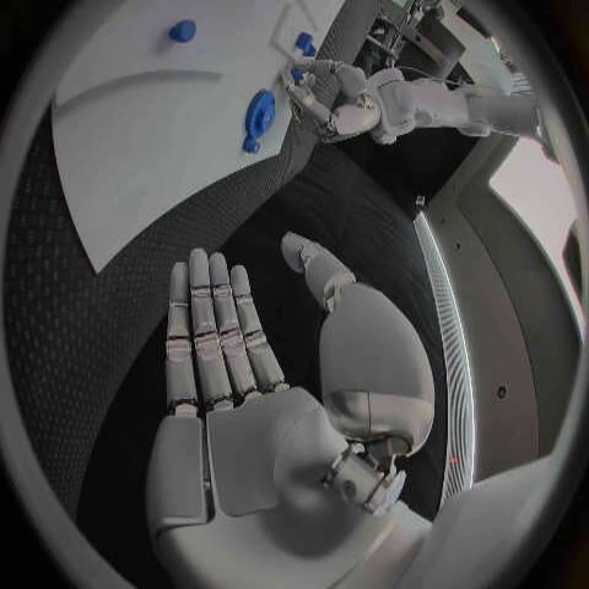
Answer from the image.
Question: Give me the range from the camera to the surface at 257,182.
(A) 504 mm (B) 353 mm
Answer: (B) 353 mm

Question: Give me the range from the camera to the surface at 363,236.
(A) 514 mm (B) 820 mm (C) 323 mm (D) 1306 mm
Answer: (D) 1306 mm

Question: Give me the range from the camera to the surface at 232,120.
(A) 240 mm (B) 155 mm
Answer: (B) 155 mm

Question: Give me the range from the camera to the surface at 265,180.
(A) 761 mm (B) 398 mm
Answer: (B) 398 mm

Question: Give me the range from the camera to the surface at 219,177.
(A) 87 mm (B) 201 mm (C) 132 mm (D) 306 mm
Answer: (B) 201 mm

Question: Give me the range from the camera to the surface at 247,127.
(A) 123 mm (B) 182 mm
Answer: (B) 182 mm

